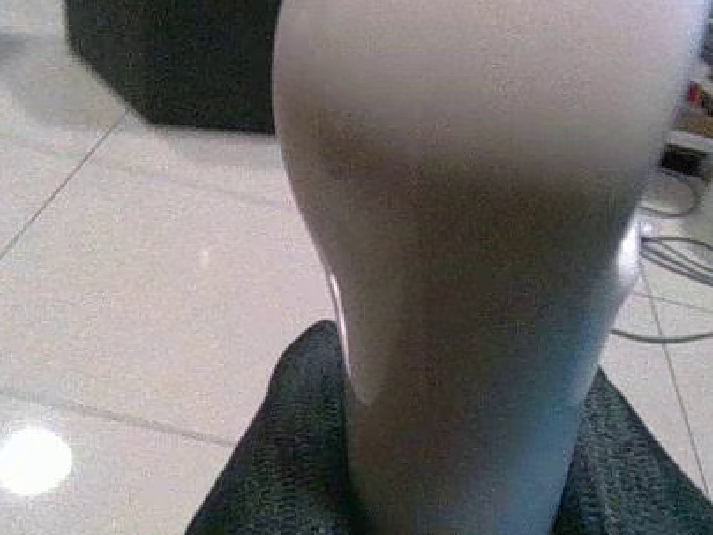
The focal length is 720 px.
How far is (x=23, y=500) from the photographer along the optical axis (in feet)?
2.422

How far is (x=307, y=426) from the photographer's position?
0.067 meters

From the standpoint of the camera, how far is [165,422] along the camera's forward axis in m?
0.843

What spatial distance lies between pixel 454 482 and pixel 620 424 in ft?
0.073

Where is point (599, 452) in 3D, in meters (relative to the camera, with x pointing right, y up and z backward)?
(0.023, -0.017, -0.066)

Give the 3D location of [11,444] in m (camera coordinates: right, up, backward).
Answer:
(-0.375, -0.193, -0.784)

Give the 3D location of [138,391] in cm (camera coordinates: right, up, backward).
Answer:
(-26.1, -14.9, -86.9)

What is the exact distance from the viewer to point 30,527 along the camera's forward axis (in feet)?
2.354

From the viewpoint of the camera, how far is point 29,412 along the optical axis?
2.687ft

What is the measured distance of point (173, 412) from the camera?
0.856 m

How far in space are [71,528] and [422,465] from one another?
2.530 ft

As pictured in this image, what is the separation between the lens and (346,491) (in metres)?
0.063

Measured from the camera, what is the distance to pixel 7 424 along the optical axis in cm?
80.2

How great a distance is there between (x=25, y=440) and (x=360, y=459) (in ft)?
2.735

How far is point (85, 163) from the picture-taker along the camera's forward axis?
1.198 metres
